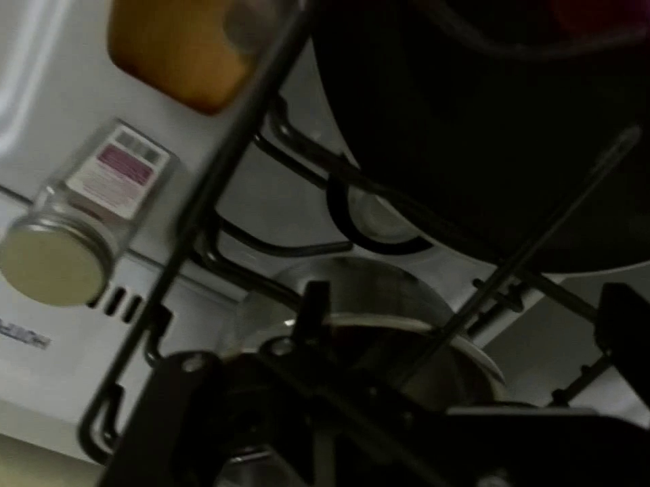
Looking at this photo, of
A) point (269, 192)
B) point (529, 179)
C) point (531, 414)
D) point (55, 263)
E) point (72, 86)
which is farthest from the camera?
point (269, 192)

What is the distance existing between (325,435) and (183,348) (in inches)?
10.22

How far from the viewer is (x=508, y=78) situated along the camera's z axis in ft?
0.77

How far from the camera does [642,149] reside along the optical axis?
0.787 feet

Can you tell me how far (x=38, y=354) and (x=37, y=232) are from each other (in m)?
0.11

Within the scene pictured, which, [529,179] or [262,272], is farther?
[262,272]

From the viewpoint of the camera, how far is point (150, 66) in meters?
0.26

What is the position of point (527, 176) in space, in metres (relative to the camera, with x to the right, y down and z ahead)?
(0.107, -0.035, 0.255)

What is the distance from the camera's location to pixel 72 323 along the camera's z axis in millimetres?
307

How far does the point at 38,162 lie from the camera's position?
0.31 m

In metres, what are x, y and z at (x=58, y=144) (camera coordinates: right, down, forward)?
(-0.155, -0.058, 0.306)

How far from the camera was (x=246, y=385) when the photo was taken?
11.3 centimetres

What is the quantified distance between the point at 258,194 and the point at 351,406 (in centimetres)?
25.5

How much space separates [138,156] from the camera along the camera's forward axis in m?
0.28

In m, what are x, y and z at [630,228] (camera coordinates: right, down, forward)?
(0.160, -0.008, 0.249)

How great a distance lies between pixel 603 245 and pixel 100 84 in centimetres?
28.6

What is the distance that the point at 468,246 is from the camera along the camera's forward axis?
0.786ft

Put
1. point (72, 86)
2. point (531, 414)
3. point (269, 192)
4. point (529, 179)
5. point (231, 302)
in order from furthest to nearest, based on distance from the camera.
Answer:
point (231, 302), point (269, 192), point (72, 86), point (529, 179), point (531, 414)

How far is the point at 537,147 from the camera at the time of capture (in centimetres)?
24.8

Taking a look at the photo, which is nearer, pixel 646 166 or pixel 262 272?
pixel 646 166

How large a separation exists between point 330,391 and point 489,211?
19.5cm

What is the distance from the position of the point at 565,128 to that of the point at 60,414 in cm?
31.3
